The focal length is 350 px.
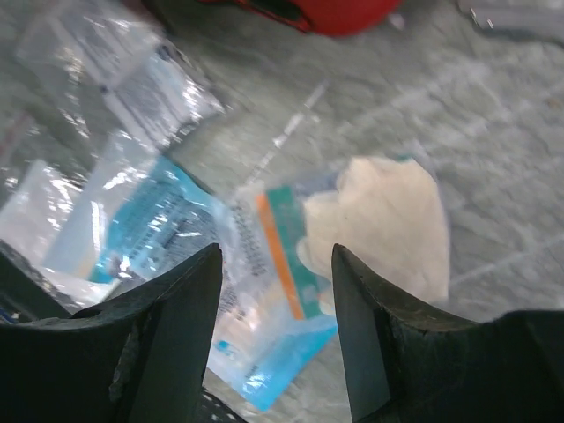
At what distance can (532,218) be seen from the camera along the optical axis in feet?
0.595

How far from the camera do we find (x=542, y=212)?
18.0cm

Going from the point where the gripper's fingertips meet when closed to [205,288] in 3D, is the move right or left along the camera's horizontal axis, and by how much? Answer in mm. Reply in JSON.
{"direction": "left", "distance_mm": 23}

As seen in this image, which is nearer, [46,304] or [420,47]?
[420,47]

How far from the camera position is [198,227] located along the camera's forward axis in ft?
0.686

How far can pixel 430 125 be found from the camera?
0.179 meters

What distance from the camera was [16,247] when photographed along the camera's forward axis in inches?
9.43

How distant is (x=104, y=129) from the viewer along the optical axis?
21.1cm

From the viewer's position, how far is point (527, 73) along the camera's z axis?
166mm

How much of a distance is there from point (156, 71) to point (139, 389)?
0.165 metres

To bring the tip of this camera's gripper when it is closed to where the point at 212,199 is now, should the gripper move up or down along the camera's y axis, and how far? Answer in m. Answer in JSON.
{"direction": "up", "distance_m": 0.025}

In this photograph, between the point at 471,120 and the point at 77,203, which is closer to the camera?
the point at 471,120

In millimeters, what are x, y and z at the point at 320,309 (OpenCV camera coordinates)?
(19, 61, 211)

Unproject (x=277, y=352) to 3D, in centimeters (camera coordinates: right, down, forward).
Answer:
(-0.7, 9.0, 21.9)

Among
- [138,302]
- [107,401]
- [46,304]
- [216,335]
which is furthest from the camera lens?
[46,304]

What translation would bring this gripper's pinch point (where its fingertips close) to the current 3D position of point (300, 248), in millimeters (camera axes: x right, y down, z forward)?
(12, 4, 53)

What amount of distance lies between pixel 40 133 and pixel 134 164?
0.070m

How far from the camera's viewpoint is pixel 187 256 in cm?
20.7

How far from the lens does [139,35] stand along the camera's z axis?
18.7 centimetres

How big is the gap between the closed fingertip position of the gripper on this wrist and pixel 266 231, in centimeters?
5.7

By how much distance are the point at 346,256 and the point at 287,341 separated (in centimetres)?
11.7

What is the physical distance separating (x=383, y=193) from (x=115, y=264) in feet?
0.530

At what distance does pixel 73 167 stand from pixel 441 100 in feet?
0.733

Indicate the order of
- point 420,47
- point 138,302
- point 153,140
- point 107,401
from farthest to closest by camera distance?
point 153,140 → point 420,47 → point 138,302 → point 107,401

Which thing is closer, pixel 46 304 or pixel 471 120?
pixel 471 120

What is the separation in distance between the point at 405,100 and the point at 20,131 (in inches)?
9.38

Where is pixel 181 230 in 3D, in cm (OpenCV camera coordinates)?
(-6.4, 1.2, 20.7)
